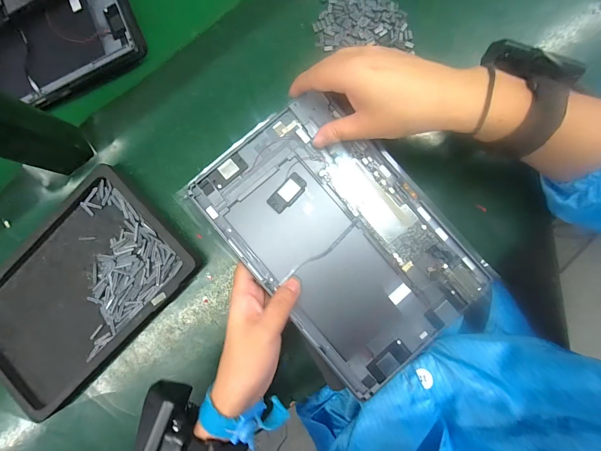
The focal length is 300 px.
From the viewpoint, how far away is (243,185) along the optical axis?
287 millimetres

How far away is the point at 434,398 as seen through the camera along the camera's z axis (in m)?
0.300

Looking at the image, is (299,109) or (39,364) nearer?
(299,109)

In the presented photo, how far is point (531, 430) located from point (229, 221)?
0.955ft

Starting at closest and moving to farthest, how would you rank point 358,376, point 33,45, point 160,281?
point 358,376 → point 160,281 → point 33,45

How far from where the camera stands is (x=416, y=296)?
0.279 meters

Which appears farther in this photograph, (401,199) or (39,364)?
(39,364)

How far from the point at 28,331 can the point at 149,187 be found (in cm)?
21.1

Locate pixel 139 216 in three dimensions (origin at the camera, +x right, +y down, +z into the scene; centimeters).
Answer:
(-17.4, -1.0, 32.1)

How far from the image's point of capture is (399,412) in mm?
294

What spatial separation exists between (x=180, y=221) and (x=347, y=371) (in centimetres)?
22.9

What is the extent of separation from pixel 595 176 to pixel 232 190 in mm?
293

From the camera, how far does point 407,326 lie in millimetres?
276

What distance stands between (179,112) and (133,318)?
23.0 centimetres

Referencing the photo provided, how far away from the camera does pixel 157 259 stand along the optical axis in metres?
0.317

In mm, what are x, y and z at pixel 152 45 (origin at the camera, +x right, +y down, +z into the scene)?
(-168, -205, 338)

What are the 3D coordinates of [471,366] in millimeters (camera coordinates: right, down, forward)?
(177, 146, 308)

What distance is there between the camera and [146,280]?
0.316 metres

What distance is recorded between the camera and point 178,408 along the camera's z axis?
0.242 metres

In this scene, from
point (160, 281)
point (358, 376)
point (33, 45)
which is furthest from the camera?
point (33, 45)

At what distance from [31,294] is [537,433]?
493mm

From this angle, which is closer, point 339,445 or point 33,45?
point 339,445

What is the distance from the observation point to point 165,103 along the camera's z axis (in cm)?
33.6
